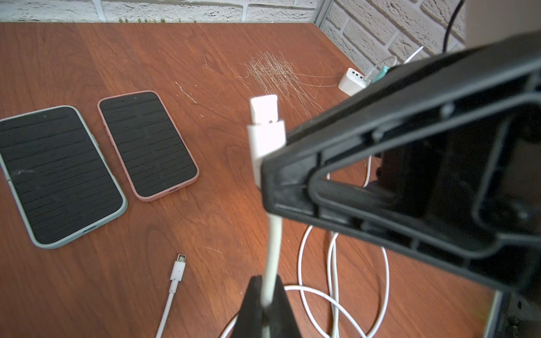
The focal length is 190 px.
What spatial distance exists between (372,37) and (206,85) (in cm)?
51.8

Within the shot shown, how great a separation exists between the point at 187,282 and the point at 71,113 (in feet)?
0.76

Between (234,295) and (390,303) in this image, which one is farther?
(390,303)

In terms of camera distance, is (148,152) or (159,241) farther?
(148,152)

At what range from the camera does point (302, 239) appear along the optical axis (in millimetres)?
249

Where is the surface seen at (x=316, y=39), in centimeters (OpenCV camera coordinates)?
(14.3, -36.3, 55.1)

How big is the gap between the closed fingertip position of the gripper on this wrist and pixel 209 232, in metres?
0.14

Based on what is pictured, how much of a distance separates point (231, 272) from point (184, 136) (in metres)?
0.18

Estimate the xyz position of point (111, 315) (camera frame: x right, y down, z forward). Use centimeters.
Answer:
(-13.5, 11.6, 16.4)

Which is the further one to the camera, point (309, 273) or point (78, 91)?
point (78, 91)

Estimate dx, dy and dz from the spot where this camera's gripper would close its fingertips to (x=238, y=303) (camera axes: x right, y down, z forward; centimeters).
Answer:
(-2.9, 7.6, 10.0)

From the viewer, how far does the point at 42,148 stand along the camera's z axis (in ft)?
0.66

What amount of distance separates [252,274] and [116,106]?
0.875 feet

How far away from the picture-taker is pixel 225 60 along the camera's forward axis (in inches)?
14.88

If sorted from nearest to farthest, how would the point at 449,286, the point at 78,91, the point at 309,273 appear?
the point at 309,273 < the point at 78,91 < the point at 449,286

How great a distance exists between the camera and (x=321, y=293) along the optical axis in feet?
0.72

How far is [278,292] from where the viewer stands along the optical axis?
77mm

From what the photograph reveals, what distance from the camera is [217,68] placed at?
1.179ft

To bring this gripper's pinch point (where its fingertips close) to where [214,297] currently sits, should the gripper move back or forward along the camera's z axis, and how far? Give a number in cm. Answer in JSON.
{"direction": "forward", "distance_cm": 9.7}

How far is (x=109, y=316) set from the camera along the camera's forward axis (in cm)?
16.3

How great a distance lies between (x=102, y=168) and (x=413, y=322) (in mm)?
416

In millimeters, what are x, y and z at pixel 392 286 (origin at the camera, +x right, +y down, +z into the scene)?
(171, 145, 257)

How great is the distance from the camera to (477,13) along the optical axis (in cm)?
7.6

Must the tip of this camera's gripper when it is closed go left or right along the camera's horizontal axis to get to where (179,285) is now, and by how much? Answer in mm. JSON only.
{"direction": "left", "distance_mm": 87}

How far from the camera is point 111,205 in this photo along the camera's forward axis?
19.6 centimetres

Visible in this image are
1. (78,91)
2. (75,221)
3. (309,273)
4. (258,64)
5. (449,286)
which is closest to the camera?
(75,221)

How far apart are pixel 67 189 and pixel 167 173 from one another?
0.09m
